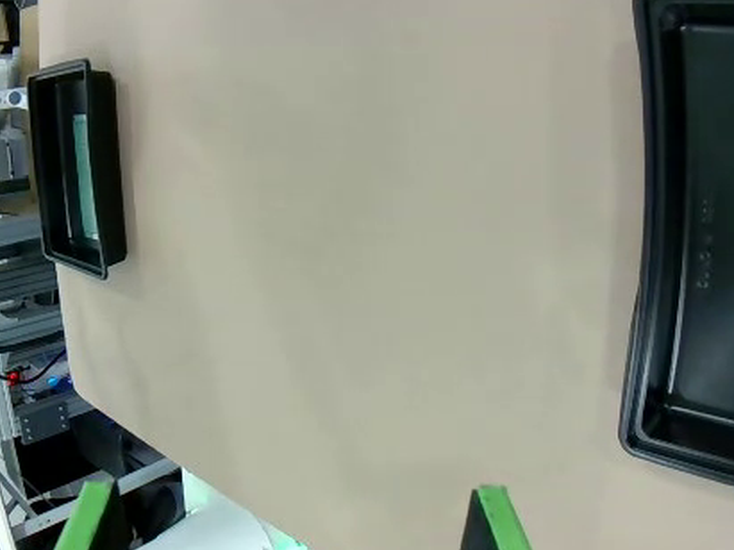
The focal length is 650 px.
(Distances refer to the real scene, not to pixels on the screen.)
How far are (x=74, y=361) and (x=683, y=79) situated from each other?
65.6 centimetres

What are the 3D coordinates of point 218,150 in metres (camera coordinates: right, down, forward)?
(-0.101, -0.087, 0.428)

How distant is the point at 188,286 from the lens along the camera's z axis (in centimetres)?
48.3

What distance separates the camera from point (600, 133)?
0.27 metres

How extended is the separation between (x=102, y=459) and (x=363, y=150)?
234.7cm

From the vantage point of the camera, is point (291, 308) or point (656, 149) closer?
point (656, 149)

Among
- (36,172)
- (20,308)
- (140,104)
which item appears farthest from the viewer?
(20,308)

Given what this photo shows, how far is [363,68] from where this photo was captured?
33.9cm

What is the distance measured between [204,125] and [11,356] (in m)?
1.79

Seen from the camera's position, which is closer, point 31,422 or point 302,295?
point 302,295

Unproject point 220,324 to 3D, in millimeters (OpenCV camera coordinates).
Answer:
(-109, 36, 466)

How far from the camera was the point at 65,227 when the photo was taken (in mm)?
594

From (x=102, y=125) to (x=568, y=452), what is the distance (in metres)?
0.43

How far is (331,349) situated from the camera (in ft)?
1.30

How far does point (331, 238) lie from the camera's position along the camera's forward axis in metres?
0.38

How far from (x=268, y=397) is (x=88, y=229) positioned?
0.874 ft

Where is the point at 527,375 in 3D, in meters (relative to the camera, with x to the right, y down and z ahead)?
(0.082, 0.050, 0.313)

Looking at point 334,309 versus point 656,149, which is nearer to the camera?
point 656,149

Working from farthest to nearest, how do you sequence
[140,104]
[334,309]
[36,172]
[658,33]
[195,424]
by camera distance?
[36,172], [195,424], [140,104], [334,309], [658,33]

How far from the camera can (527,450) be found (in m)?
0.32

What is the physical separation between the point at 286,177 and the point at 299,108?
4.5cm

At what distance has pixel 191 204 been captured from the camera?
1.509 feet

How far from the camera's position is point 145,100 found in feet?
1.55
